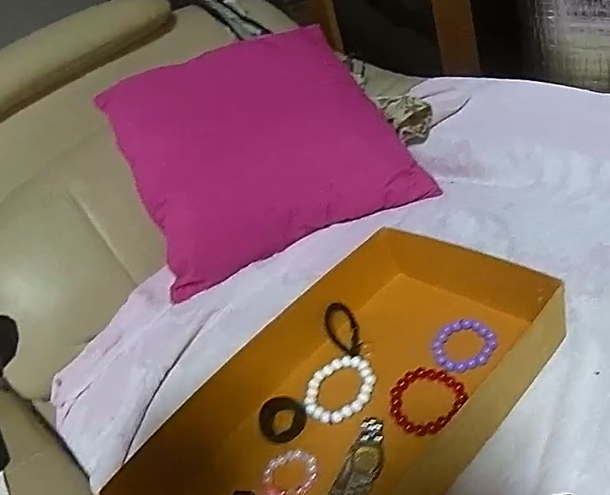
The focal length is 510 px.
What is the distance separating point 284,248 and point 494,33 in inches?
30.73

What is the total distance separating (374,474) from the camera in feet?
1.115

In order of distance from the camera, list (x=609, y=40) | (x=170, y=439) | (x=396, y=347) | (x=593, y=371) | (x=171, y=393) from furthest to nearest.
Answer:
(x=609, y=40)
(x=171, y=393)
(x=396, y=347)
(x=170, y=439)
(x=593, y=371)

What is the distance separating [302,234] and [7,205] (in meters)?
0.471

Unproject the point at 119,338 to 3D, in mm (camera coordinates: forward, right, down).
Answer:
(655, -254, 112)

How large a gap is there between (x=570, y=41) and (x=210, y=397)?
1.113 m

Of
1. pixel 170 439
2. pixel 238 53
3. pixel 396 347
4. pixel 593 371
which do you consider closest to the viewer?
pixel 593 371

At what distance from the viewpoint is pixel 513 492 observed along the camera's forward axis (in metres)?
0.292

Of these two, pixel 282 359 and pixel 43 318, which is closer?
pixel 282 359

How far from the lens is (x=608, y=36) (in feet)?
3.112

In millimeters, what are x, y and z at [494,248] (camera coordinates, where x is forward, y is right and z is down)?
(541, 209, -3)

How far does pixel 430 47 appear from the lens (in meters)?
1.081

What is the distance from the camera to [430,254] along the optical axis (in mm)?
474

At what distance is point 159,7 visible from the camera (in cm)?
93.2

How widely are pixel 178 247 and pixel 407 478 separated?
1.554 ft

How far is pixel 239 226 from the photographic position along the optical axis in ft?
2.176

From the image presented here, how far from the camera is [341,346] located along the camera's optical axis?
0.463 m

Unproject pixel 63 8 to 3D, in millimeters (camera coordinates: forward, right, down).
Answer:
(3679, -2108, -2133)

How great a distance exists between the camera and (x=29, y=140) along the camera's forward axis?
2.546ft

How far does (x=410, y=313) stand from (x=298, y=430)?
0.519ft

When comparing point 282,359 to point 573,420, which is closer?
point 573,420

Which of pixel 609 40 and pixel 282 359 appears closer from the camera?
pixel 282 359

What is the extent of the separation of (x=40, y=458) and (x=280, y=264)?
1.299 ft
